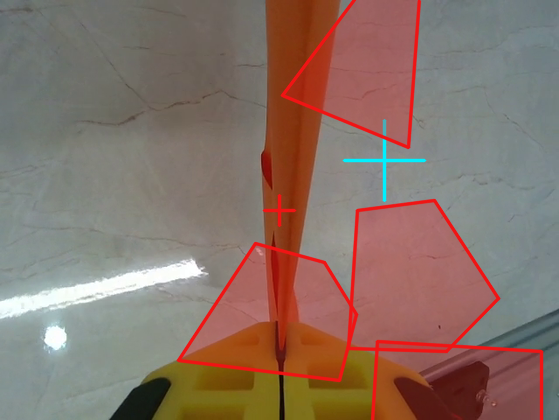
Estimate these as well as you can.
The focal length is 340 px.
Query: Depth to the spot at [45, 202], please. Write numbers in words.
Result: Fifteen centimetres
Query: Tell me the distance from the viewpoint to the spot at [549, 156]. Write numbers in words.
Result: Thirty-two centimetres
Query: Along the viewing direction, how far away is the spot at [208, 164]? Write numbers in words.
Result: Eighteen centimetres
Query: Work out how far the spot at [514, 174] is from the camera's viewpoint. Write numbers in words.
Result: Thirty centimetres
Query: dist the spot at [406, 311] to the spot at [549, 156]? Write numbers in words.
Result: Twenty centimetres
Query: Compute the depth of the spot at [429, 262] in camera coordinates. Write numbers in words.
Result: Twenty-eight centimetres
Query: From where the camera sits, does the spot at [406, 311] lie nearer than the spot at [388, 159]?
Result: No
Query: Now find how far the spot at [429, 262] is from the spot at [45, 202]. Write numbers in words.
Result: Twenty-seven centimetres
